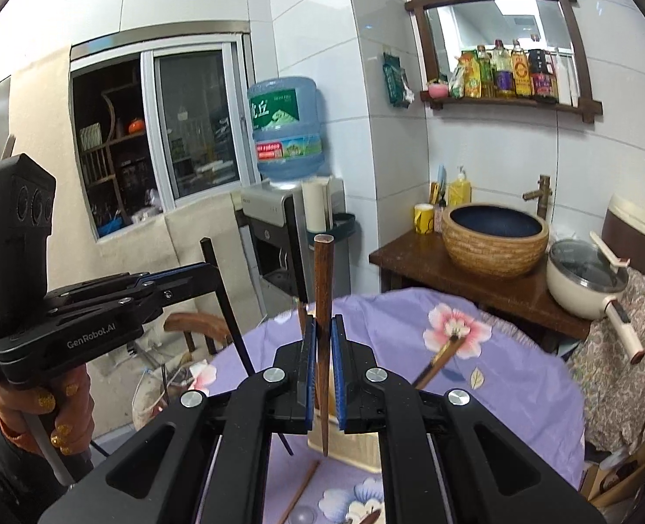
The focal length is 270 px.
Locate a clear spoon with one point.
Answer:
[302,519]

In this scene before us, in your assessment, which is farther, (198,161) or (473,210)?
(198,161)

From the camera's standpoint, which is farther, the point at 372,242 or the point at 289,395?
the point at 372,242

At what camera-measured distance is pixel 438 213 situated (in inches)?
40.03

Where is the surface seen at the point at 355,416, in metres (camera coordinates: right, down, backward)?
(0.009, 0.045, -0.068)

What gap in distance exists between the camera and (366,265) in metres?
1.100

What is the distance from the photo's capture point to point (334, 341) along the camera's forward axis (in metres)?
0.105

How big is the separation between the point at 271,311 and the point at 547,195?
130.3 centimetres

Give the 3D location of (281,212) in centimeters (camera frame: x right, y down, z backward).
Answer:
(-13.8, -16.5, -87.5)

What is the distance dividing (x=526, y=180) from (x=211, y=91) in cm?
136.9

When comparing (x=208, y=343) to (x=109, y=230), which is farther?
(x=109, y=230)

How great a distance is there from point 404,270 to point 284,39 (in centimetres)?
112.4

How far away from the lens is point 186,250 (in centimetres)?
100.6

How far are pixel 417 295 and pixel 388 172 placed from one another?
0.501 meters

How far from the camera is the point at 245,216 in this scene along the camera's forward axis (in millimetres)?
1144

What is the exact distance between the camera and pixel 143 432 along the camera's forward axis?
49mm

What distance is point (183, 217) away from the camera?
3.166ft

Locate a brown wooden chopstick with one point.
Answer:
(323, 343)

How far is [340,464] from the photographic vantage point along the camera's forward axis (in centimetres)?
32.6
